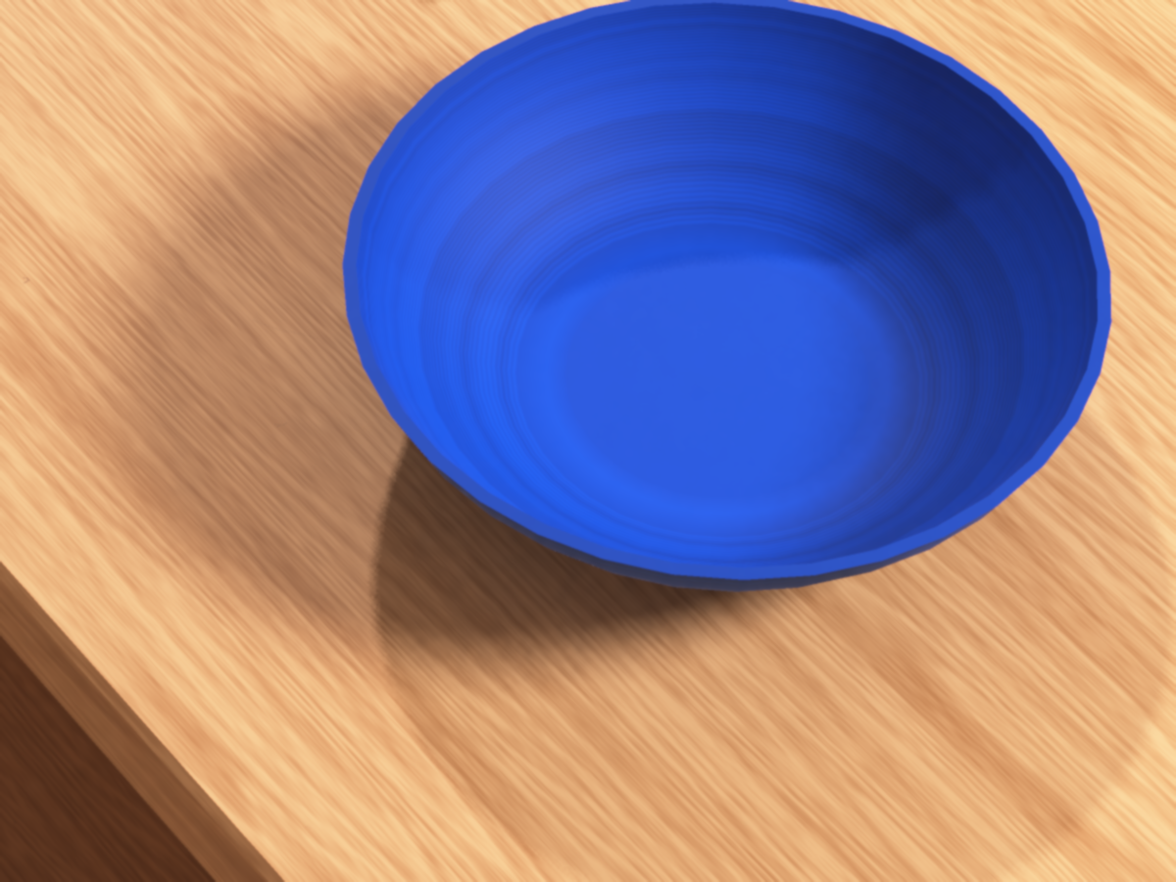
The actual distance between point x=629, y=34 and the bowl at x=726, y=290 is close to six centimetres.
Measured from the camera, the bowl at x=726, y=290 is eighty-five centimetres away.
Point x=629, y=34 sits eighty-six centimetres from the camera.
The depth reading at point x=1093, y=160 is eighty-nine centimetres.
